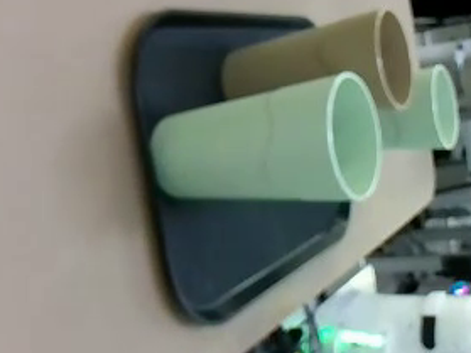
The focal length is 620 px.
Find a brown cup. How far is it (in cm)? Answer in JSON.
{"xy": [365, 46], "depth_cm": 47.9}
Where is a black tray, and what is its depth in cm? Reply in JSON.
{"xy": [227, 250], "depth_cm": 54.4}
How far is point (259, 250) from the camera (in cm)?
58.8
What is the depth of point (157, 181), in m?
0.468
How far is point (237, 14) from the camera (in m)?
0.566
